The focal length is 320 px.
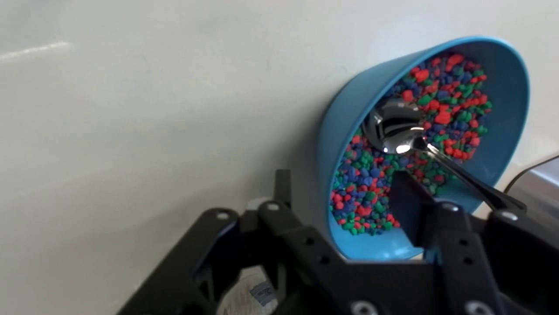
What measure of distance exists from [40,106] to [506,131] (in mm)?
308

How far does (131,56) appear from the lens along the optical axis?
0.552 feet

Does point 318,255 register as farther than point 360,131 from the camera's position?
No

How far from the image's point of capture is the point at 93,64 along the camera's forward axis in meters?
0.163

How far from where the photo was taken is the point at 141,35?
0.544 ft

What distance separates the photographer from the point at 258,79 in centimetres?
20.4

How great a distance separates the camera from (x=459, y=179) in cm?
25.1

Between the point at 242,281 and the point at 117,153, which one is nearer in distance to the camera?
the point at 117,153

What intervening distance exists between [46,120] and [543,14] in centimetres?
39.4

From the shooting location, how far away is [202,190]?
226mm

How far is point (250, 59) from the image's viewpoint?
0.196 meters

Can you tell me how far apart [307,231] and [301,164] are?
6.05 inches

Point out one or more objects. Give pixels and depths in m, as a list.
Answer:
- spoon [395, 124]: 0.217 m
- counter [153, 131]: 0.192 m

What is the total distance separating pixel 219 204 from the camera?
23.8cm

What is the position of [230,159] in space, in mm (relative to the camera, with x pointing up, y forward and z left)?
(-1, 224, 36)

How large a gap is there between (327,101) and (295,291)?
0.171 metres

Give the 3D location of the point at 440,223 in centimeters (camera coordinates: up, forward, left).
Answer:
(-2.2, 10.9, -5.4)
